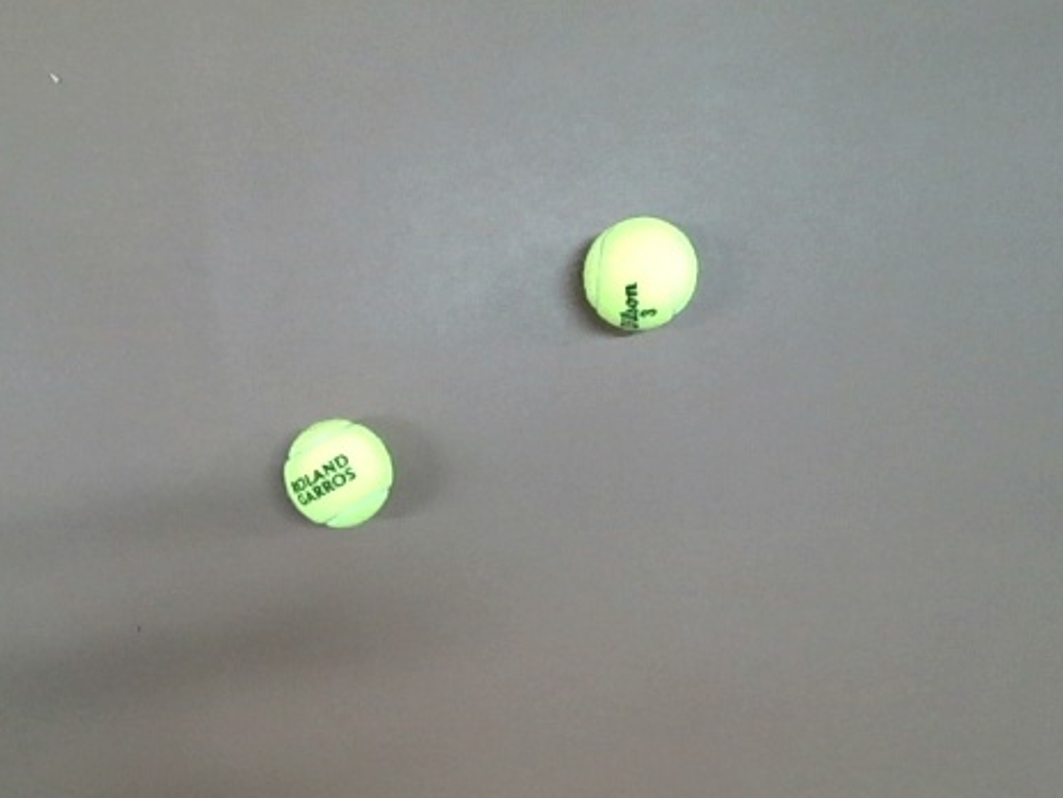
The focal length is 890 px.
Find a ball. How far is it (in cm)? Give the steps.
Location: (644, 257)
Edges: (641, 218), (641, 331)
Span in pixels = 331 - 218 = 113 px
Actual span ≈ 6.6 cm
Distance = focal length * actual span / span in pixels = 890 * 6.6 / 113 = 52.0 cm
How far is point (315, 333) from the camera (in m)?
0.586
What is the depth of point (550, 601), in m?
0.622
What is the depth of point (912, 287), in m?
0.580
